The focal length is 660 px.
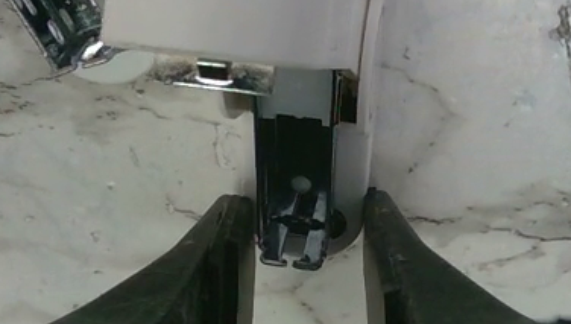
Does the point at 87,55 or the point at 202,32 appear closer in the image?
the point at 202,32

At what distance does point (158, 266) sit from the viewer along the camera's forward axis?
102 millimetres

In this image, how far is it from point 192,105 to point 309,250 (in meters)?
0.040

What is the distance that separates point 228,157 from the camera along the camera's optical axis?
15.2 centimetres

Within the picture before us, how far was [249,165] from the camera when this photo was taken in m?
0.153

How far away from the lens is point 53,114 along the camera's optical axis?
5.99 inches

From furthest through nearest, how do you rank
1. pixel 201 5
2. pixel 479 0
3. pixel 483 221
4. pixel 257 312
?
1. pixel 257 312
2. pixel 483 221
3. pixel 479 0
4. pixel 201 5

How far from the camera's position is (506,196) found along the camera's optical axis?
148 millimetres

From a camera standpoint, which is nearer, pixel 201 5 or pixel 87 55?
pixel 201 5

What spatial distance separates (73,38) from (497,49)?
0.082 meters

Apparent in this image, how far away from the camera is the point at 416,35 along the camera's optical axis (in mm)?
130

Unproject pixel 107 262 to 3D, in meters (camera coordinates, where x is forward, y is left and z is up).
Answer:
(0.174, 0.045, -0.025)

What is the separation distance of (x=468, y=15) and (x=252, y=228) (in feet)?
0.203

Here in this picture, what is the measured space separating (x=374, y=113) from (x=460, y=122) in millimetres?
19

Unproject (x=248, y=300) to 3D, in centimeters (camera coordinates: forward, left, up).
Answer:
(12.9, 0.7, -2.6)

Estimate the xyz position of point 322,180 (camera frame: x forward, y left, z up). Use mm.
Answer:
(134, -8, -4)

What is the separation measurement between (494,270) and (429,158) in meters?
0.036

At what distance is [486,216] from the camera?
152mm

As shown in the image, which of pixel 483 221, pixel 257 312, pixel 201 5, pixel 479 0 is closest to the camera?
pixel 201 5

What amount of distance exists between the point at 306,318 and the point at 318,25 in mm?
106

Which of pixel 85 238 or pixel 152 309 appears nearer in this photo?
pixel 152 309

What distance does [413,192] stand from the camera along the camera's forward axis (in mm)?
150

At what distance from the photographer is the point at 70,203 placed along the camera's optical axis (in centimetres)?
16.5
